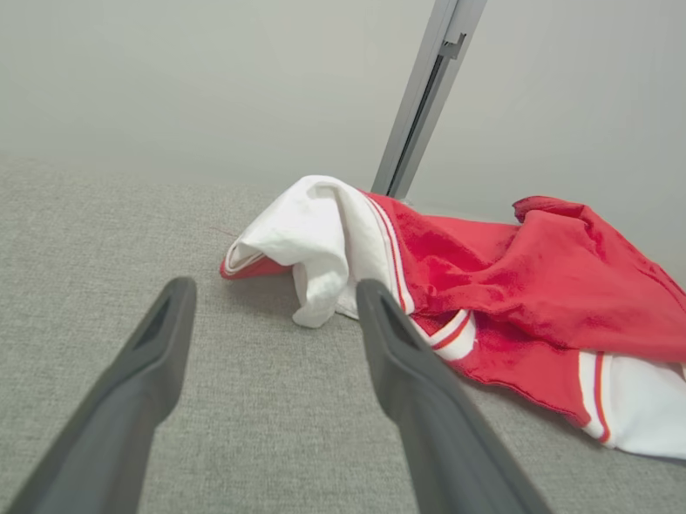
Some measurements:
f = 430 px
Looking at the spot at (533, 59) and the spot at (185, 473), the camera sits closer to the spot at (185, 473).
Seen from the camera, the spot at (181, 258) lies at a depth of 0.257m.
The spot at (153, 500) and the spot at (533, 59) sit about 0.729m from each other.
